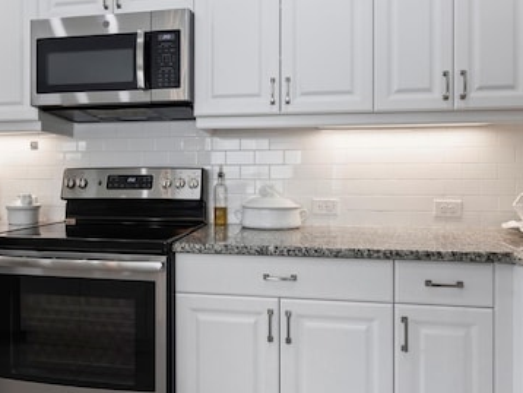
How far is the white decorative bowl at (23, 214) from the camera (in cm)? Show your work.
Opposite edges: (6, 215), (39, 215)
Real span ≈ 15.3 cm
Span in pixels = 39 − 6 = 33 px
Focal length ≈ 500 px
Distance from the camera = focal length × real span ÷ span in pixels = 500 × 15.3 ÷ 33 = 231.8 cm
